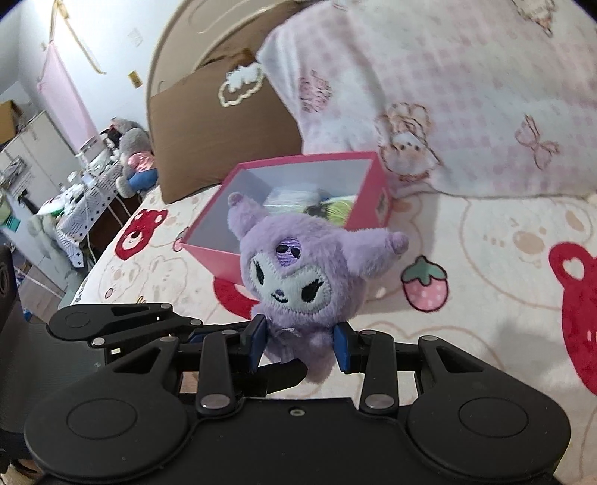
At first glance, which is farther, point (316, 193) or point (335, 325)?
point (316, 193)

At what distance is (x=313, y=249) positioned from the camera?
0.120 metres

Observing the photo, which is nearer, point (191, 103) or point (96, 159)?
point (191, 103)

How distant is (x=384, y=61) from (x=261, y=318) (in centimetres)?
42.1

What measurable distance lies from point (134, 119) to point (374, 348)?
5.213 ft

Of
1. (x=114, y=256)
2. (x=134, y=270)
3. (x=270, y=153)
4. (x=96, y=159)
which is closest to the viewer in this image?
(x=270, y=153)

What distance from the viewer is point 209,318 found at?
45.5cm

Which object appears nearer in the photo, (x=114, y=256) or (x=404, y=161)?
(x=404, y=161)

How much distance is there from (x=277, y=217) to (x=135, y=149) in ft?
4.525

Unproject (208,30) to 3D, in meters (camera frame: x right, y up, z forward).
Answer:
(-0.235, 0.613, 0.530)

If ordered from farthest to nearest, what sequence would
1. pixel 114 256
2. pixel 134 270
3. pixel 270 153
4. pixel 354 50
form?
pixel 114 256 > pixel 134 270 > pixel 270 153 > pixel 354 50

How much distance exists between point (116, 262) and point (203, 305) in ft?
1.646

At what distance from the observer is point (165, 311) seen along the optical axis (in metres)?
0.165

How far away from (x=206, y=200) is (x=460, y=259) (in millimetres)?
636

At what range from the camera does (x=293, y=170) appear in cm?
46.9

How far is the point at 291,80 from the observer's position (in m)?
0.438

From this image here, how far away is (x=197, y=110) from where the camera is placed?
0.635 metres

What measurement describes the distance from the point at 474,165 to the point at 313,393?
38.3 centimetres

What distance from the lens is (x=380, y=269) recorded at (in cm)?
11.0

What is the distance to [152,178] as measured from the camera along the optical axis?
1189 mm

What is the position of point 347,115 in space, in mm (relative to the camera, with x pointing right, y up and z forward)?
(83, 235, 410)

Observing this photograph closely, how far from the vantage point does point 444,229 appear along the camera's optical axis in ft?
1.162

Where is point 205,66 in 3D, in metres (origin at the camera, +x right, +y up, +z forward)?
(-0.251, 0.533, 0.606)
